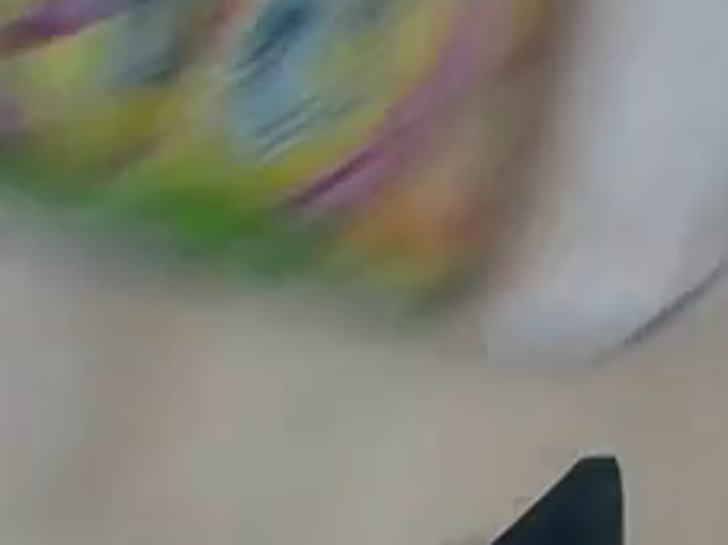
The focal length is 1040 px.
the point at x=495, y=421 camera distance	31 cm
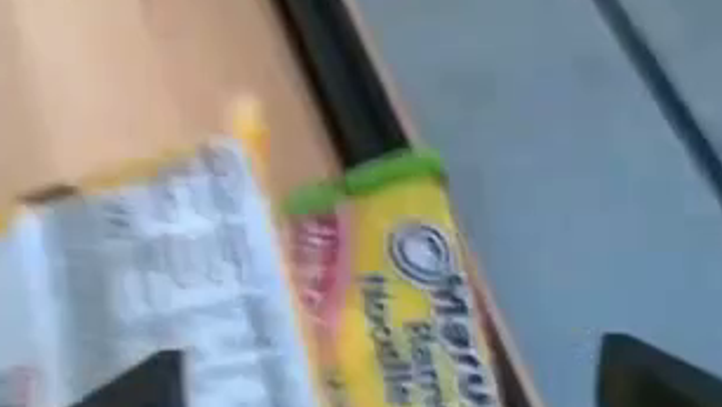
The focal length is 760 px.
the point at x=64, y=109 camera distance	26 cm
